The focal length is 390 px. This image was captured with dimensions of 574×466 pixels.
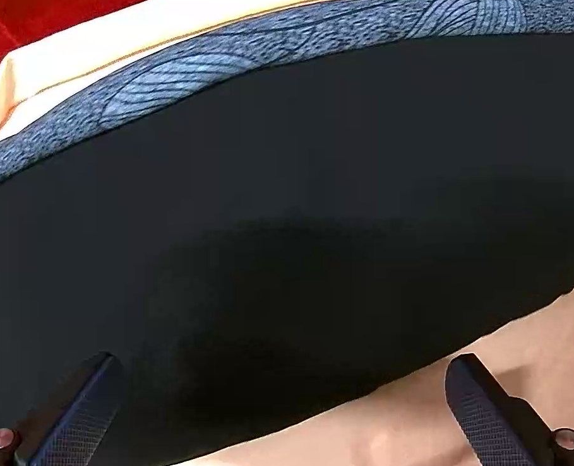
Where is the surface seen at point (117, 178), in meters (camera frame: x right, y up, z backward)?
(-0.084, 0.028, -0.181)

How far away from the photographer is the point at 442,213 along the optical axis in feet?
0.514

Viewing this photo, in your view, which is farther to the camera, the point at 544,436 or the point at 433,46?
the point at 433,46

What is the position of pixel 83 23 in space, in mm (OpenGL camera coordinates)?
(-131, 137, -201)

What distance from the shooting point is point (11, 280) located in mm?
182

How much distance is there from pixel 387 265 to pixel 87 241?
142mm

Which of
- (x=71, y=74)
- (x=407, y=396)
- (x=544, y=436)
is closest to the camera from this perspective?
(x=544, y=436)

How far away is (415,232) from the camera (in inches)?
6.16

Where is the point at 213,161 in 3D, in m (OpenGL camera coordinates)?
(-0.033, 0.033, -0.174)

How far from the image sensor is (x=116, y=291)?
16.9 centimetres

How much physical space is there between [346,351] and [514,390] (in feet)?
0.265

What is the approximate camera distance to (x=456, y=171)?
0.522ft

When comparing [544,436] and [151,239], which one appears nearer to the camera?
[544,436]

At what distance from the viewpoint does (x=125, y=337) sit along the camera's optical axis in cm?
16.2

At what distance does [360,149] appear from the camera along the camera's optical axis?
166 millimetres

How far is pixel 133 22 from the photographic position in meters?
0.200

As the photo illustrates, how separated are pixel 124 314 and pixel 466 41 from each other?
0.219m

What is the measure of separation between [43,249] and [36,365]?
0.063 meters

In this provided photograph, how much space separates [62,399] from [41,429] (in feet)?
0.043

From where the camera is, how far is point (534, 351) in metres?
0.145

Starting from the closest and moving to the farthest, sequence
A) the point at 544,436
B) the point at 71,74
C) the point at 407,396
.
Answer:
the point at 544,436 < the point at 407,396 < the point at 71,74

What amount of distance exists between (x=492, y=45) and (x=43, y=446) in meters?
0.243

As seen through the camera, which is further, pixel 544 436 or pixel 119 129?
pixel 119 129
